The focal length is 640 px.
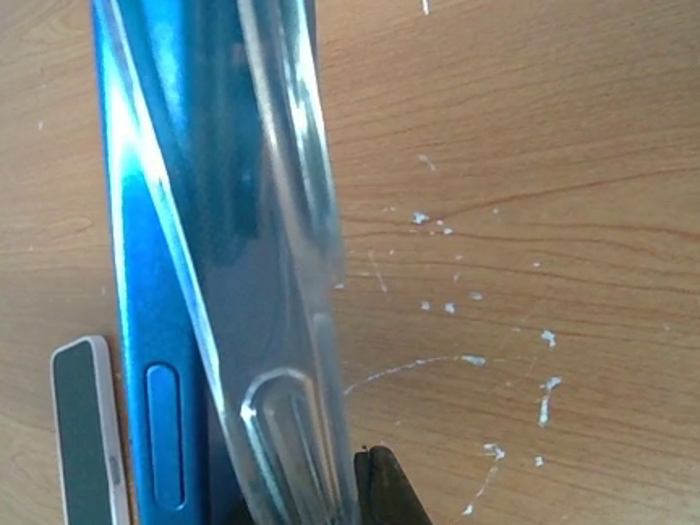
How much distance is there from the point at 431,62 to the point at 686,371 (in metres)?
0.166

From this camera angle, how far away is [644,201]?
0.232m

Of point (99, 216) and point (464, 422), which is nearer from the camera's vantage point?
point (464, 422)

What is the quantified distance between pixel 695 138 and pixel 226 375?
211 mm

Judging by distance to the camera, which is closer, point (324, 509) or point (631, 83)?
point (324, 509)

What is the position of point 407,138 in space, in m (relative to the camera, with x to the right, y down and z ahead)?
(0.027, -0.058, 0.297)

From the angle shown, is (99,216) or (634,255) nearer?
(634,255)

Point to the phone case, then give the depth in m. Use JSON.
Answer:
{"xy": [243, 193], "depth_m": 0.063}

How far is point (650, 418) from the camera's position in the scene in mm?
229

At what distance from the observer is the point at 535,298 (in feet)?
0.840

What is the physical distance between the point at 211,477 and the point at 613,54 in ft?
0.747

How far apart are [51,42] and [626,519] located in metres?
0.548

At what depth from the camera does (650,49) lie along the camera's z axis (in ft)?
0.761

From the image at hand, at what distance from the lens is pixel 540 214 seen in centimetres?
25.6

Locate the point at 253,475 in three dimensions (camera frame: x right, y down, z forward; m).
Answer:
(-0.011, 0.023, 0.069)

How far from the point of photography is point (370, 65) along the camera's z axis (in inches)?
12.31

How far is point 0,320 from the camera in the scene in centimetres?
57.9

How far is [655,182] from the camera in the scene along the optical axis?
0.229 m
